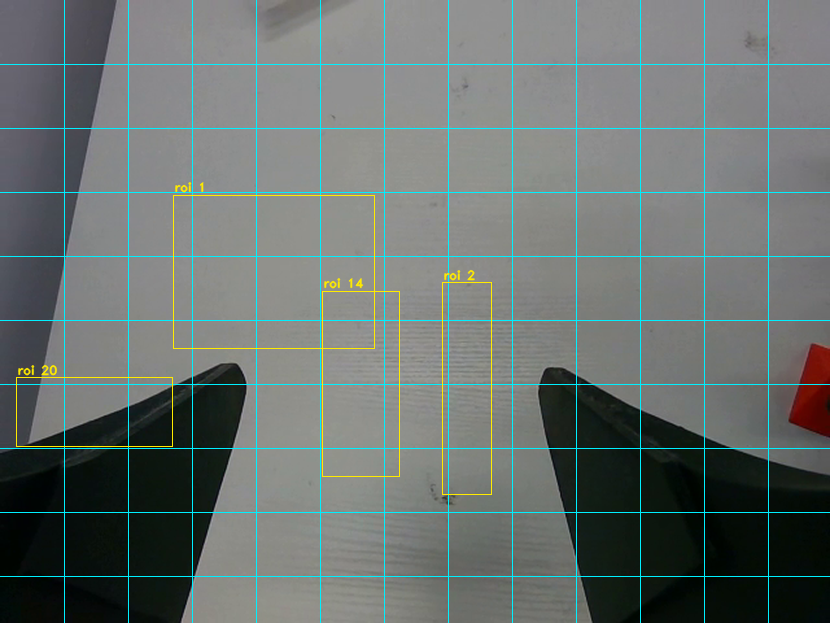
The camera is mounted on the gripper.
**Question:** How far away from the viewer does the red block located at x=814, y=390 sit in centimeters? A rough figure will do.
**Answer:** 27

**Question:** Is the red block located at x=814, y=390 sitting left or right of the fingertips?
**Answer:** right

